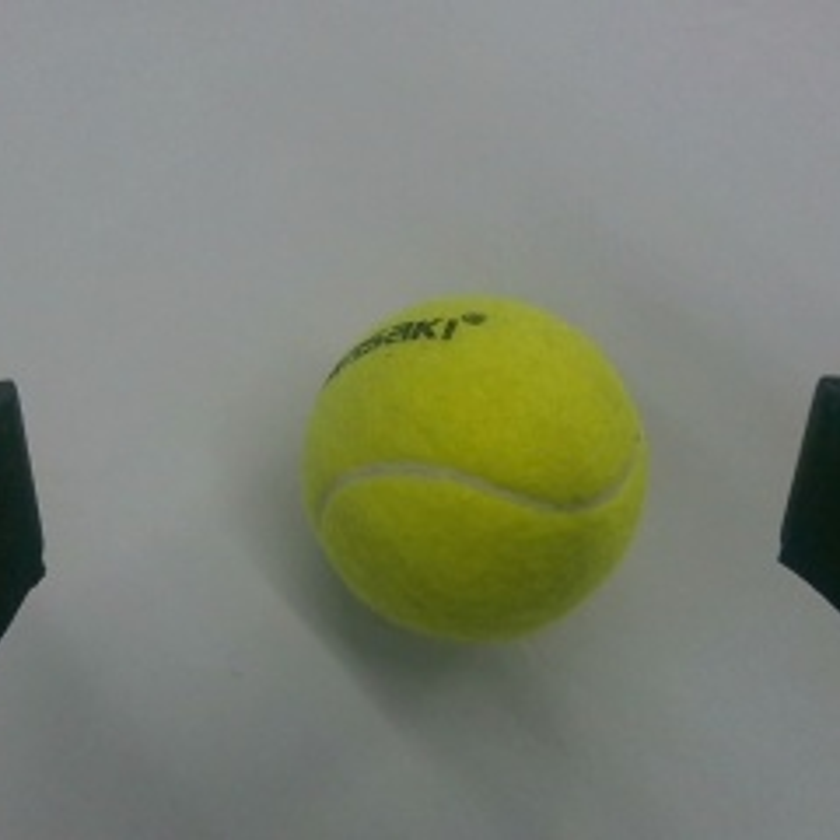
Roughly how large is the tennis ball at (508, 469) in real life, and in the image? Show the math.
True size ≈ 6.2 cm
Edges: (302, 469), (645, 469)
Apparent size = 645 − 302 = 343 px
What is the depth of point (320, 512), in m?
0.14
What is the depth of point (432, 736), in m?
0.17
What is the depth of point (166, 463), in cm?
18.4
